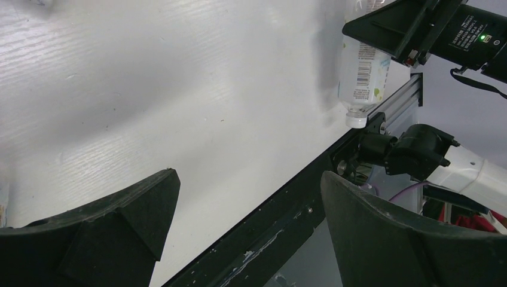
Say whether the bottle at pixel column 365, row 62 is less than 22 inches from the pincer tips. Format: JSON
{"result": true}

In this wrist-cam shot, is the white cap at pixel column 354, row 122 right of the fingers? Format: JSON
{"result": true}

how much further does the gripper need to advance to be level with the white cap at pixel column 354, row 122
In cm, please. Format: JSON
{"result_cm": 19.5}

